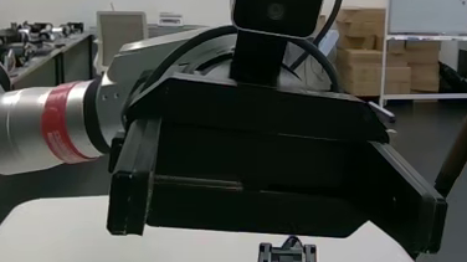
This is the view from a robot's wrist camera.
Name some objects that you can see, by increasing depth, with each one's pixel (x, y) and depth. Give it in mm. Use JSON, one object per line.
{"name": "beige monitor", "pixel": [114, 29], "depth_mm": 4092}
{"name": "cardboard box", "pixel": [345, 57], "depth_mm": 5275}
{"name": "cardboard box", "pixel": [425, 78], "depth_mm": 5297}
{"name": "cardboard box", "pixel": [352, 21], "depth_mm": 5319}
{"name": "cardboard box", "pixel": [344, 42], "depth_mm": 5399}

